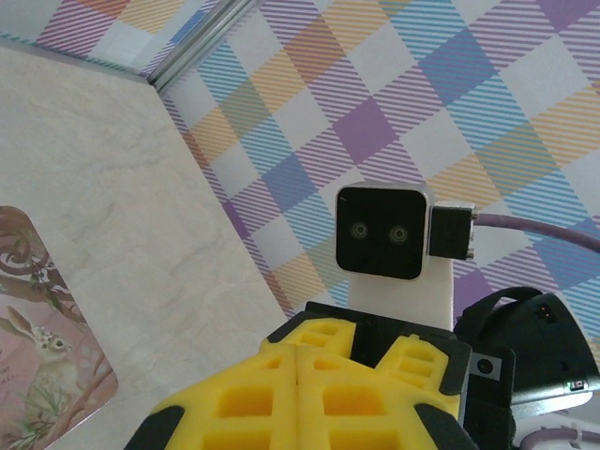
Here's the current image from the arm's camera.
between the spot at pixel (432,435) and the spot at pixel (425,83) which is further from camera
the spot at pixel (425,83)
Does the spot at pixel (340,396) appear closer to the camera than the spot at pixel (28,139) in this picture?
yes
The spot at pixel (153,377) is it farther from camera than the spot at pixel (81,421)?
yes
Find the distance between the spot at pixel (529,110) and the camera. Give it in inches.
approx. 22.2 inches
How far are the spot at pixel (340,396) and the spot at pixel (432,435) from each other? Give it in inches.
approx. 0.8 inches
